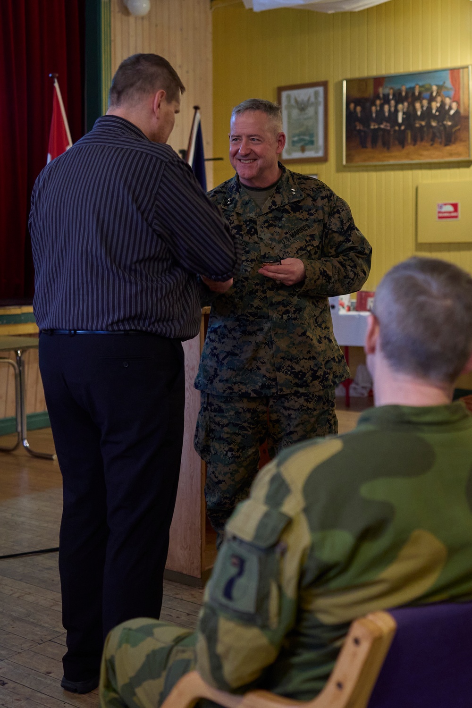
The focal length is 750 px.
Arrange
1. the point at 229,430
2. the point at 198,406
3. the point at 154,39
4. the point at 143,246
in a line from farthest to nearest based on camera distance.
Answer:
the point at 154,39 → the point at 198,406 → the point at 229,430 → the point at 143,246

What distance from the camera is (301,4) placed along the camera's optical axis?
6.04 m

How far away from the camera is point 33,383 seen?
19.9 ft

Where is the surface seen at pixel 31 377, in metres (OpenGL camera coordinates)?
(-1.65, -0.19, -6.04)

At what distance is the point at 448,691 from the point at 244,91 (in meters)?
7.59

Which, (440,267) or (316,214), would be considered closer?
(440,267)

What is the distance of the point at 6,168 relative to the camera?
5.66 meters

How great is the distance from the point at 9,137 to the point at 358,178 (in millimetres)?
3367

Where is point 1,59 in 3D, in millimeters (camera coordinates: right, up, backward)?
(-1722, 2166, -5492)

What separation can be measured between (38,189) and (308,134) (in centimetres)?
601

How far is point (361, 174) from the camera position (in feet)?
24.0

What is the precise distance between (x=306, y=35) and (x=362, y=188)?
5.38 feet

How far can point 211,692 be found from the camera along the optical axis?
3.33 ft

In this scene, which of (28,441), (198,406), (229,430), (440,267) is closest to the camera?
(440,267)

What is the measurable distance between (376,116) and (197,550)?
5472 millimetres

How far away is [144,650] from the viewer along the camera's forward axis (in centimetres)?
121

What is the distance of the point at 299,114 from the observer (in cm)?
757

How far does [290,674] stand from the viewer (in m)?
1.00

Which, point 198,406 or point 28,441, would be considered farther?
point 28,441

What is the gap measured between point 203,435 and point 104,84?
4726 millimetres

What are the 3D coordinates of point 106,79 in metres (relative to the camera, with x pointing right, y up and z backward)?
(-1.08, 2.31, -6.27)

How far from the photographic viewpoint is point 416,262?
40.8 inches

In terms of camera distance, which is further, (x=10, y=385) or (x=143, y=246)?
(x=10, y=385)
